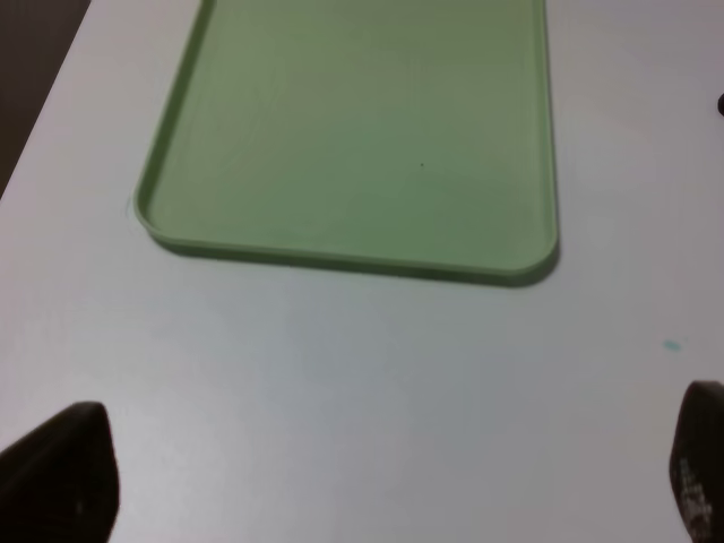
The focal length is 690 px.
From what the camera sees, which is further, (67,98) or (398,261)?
(67,98)

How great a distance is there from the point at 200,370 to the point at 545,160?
0.26 metres

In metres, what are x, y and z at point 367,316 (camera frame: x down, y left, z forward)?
(0.029, -0.004, 0.408)

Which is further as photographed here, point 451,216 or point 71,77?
point 71,77

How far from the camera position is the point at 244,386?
0.38 meters

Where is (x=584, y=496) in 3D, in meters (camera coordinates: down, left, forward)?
(0.116, -0.114, 0.354)

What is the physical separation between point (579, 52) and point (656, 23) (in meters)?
0.08

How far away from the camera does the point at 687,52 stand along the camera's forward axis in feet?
1.75

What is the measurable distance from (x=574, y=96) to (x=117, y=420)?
378mm

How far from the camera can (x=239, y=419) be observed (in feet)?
1.23

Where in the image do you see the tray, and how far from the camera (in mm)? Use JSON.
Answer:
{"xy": [341, 258], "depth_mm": 422}

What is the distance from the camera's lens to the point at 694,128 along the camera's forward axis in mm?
491

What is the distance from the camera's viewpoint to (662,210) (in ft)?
1.48

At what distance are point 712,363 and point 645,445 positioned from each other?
2.65 inches

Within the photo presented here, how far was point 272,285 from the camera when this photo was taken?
1.373ft

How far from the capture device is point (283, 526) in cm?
34.4

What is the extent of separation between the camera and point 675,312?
0.41 metres

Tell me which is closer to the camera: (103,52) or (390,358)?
(390,358)
